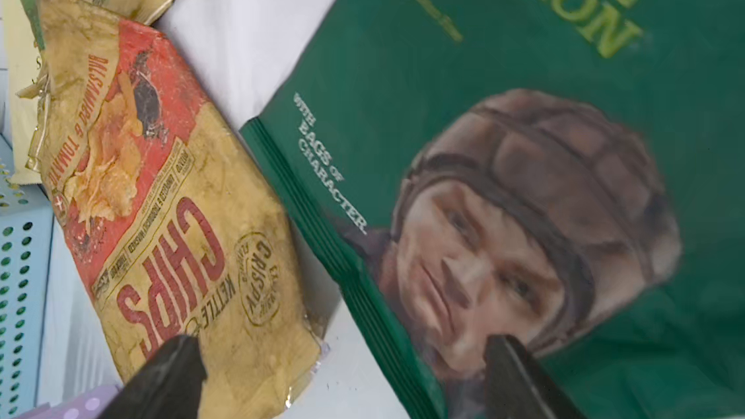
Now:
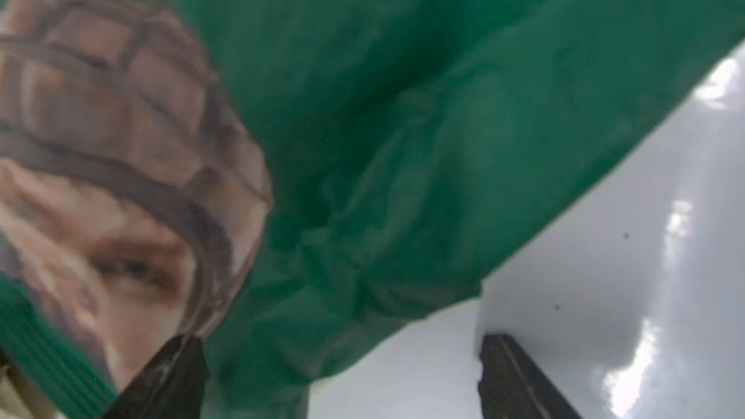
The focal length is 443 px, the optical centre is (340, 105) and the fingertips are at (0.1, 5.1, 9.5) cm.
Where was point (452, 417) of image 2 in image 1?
out of view
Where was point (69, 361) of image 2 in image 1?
[385, 327]
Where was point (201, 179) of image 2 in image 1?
[603, 247]
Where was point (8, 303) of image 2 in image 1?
[344, 267]
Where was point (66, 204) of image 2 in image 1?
[492, 227]
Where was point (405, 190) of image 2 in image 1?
out of view
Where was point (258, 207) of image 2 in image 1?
[637, 281]
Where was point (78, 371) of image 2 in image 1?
[388, 336]
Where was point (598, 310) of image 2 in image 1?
out of view
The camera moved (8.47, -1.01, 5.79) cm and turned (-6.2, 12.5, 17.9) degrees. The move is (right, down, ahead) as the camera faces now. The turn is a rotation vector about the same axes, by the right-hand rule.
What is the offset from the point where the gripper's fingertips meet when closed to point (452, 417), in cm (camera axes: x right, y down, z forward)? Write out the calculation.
Match in image 1: out of view, so can't triangulate
Depth ≈ 10.3 cm
Right of the camera ≈ 2.6 cm
Down from the camera ≈ 6.8 cm
Offset = (right, down, depth) − fingertips = (2.6, 6.8, 10.3) − (0.1, 5.1, 9.5) = (2.5, 1.7, 0.8) cm
Is that point where the fingertips would close? no
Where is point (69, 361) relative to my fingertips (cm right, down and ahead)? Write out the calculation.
Match in image 1: (385, 327)
Lens distortion: small
With the camera's turn undone = (385, 327) rotated by (6.2, -12.5, -17.9) degrees = (345, 260)
Disparity in x = 345 − 69 = 276 px
Pixels from centre = 345 − 340 = 5 px
Depth = (focal length × move right − pixels from centre × move ahead) / disparity = (443 × 8.47 − 5 × 5.79) / 276 = (3752.21 − 28.95) / 276 = 3723.26 / 276 = 13.5 cm
Right of the camera ≈ -8.3 cm
Down from the camera ≈ 7.3 cm
Offset = (right, down, depth) − fingertips = (-8.3, 7.3, 13.5) − (0.1, 5.1, 9.5) = (-8.4, 2.2, 4.0) cm
Is that point where the fingertips would close? no
